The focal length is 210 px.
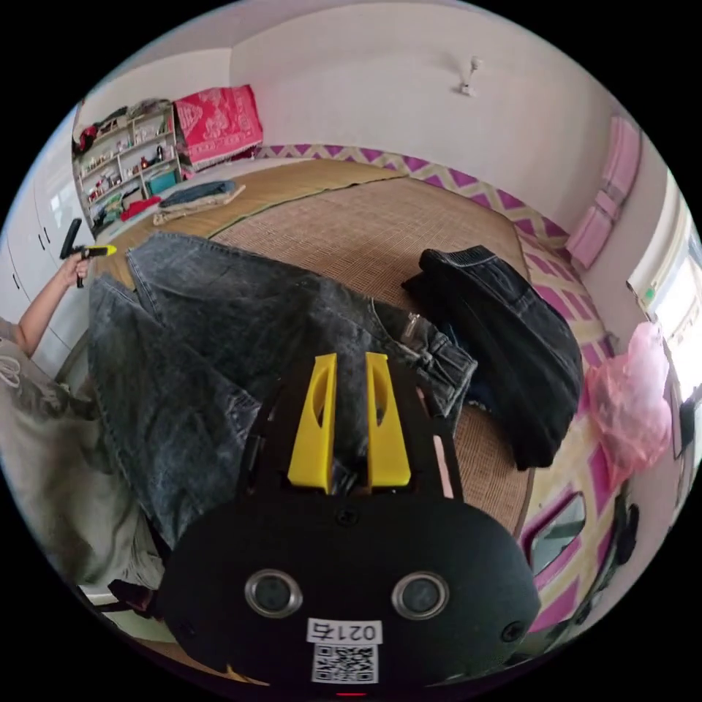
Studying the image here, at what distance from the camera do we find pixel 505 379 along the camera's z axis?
0.255m

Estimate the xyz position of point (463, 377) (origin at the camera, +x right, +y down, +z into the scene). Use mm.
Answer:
(146, 27, 258)

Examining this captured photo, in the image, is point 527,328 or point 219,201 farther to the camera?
point 219,201

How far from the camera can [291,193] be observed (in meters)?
0.737

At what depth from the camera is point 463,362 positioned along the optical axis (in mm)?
263

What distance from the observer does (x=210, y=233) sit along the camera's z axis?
0.501m

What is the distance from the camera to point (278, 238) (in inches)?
20.11

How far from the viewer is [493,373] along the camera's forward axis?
0.267 m

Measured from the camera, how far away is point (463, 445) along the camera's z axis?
266mm

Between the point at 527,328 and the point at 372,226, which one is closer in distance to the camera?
the point at 527,328

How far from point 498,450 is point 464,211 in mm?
1223

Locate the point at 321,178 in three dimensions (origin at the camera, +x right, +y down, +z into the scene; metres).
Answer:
(-0.190, -1.017, 0.923)

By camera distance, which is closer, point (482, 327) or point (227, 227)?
point (482, 327)

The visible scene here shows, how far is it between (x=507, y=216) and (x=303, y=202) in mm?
1476

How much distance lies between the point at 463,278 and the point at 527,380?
0.635ft

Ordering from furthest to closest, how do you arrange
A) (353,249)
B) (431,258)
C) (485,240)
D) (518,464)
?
(485,240) → (353,249) → (431,258) → (518,464)

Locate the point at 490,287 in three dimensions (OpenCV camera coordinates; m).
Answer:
(0.252, -0.131, 0.327)

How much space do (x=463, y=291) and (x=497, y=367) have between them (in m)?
0.135

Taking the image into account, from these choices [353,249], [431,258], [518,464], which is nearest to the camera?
[518,464]

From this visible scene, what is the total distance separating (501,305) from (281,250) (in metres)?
0.504

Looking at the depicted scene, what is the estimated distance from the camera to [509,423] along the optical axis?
257 millimetres

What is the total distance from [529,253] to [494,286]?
2.785 ft

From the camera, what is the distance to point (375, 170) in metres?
1.194
